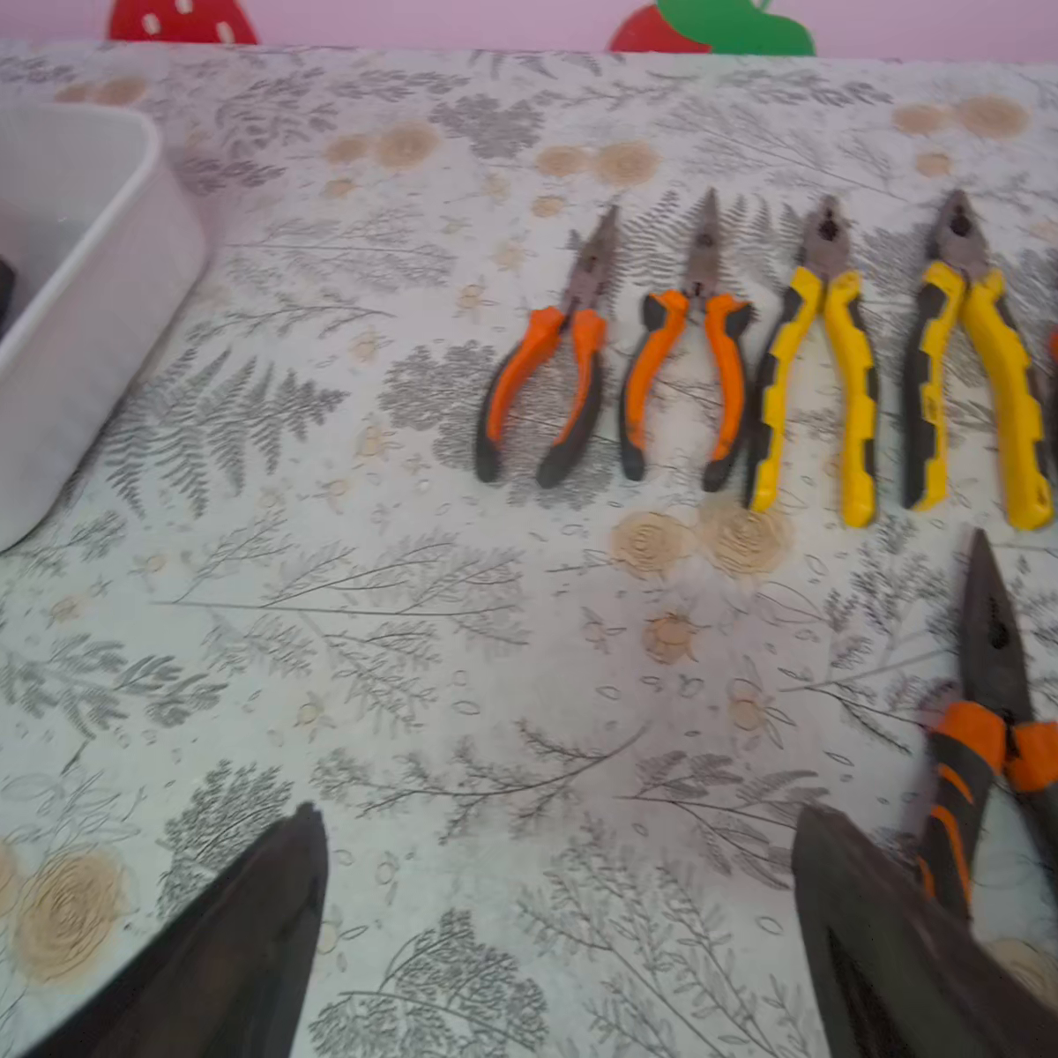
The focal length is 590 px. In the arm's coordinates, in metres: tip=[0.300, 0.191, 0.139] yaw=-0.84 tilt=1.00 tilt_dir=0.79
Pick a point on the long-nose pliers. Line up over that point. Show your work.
Long-nose pliers: at (961, 284)
Spot straight below the gripper: (583, 876)
Offset right in the picture ≈ 0.181 m
Offset up in the picture ≈ 0.227 m
Picture right, in the arm's axes = (cos(yaw), sin(yaw)) = (cos(-0.84), sin(-0.84)) = (0.667, -0.745)
Picture up, in the arm's axes = (-sin(yaw), cos(yaw)) = (0.745, 0.667)
Move = offset right × picture right + offset up × picture up = 0.181 × (0.667, -0.745) + 0.227 × (0.745, 0.667) = (0.290, 0.017) m
New position = tip + move = (0.300, 0.191) + (0.290, 0.017) = (0.590, 0.208) m
Length of the move = √(0.290² + 0.017²) = 0.290 m
Lined up to begin with (within 0.02 m)? 0.290 ≥ 0.02, so no
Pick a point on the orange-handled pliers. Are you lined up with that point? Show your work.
Orange-handled pliers: at (591, 277)
Spot straight below the gripper: (583, 876)
Offset right in the picture ≈ 0.008 m
Offset up in the picture ≈ 0.249 m
Picture right, in the arm's axes = (cos(yaw), sin(yaw)) = (cos(-0.84), sin(-0.84)) = (0.667, -0.745)
Picture up, in the arm's axes = (-sin(yaw), cos(yaw)) = (0.745, 0.667)
Move = offset right × picture right + offset up × picture up = 0.008 × (0.667, -0.745) + 0.249 × (0.745, 0.667) = (0.191, 0.160) m
New position = tip + move = (0.300, 0.191) + (0.191, 0.160) = (0.491, 0.351) m
Length of the move = √(0.191² + 0.160²) = 0.249 m
Lined up (within 0.02 m)? 0.249 ≥ 0.02, so no
